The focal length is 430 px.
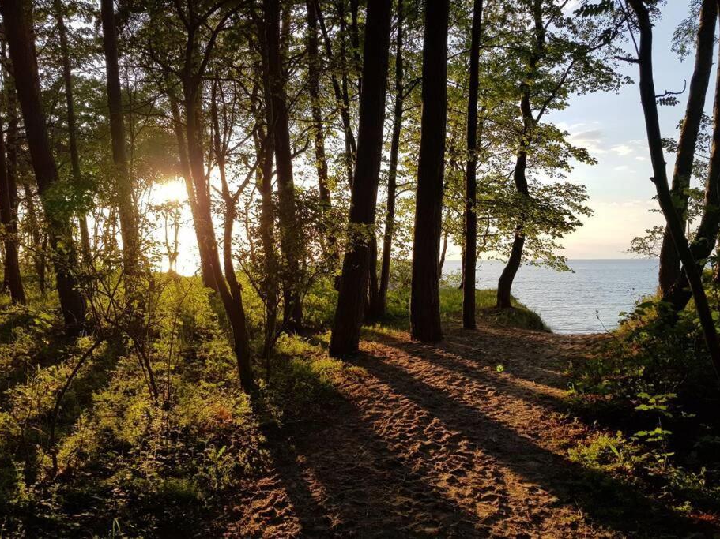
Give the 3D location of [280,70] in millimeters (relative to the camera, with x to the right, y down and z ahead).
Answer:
(-1406, -3533, 7513)

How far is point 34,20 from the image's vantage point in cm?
979

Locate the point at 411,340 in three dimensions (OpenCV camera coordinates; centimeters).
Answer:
(107, 148, 895)

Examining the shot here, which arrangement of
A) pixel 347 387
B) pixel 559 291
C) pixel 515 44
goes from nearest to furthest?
pixel 347 387, pixel 515 44, pixel 559 291

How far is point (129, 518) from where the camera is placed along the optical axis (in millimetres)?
3833

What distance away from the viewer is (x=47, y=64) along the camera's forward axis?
12.7 meters

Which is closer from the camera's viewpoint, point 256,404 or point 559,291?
point 256,404

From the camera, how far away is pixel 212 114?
44.9 ft

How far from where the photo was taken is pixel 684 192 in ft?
13.5

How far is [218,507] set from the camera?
4149mm

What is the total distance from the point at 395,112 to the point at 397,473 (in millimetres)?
8359

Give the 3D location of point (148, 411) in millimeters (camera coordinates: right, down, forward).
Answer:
(-2832, 1907, 5619)

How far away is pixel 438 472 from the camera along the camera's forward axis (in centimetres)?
440

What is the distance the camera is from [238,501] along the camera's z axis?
425 centimetres

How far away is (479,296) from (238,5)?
13011 mm

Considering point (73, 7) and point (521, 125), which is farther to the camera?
point (521, 125)

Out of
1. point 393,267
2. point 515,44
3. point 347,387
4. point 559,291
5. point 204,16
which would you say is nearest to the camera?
point 204,16

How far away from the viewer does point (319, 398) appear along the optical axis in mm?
6338

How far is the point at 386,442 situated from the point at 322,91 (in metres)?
9.00

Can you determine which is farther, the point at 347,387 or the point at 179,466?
the point at 347,387

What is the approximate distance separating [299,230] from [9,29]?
704 cm

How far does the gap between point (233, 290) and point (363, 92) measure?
4.13 m

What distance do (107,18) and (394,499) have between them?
35.4 ft
